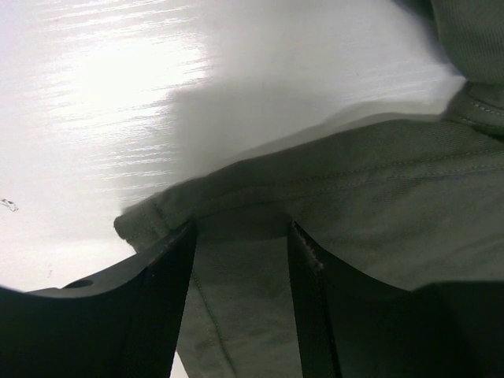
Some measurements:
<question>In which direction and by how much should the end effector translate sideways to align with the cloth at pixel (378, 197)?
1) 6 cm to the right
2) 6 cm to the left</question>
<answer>1)</answer>
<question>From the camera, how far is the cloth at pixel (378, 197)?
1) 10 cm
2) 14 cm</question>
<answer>2)</answer>
